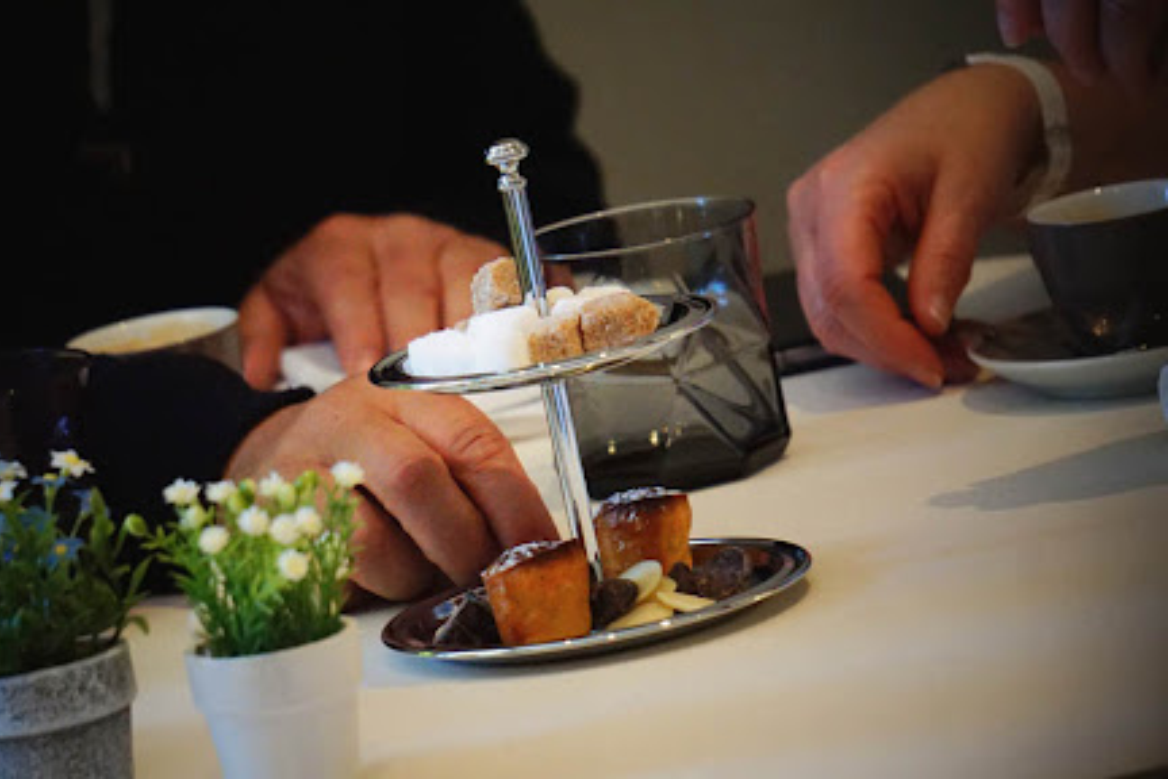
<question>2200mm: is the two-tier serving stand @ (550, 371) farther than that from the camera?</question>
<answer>nope</answer>
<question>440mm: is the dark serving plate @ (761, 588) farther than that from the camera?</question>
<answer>yep</answer>
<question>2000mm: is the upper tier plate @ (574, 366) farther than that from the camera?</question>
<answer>nope</answer>
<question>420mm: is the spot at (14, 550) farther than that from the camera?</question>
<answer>yep</answer>
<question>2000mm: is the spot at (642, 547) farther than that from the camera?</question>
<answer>nope</answer>
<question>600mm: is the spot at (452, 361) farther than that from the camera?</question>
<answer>yep</answer>
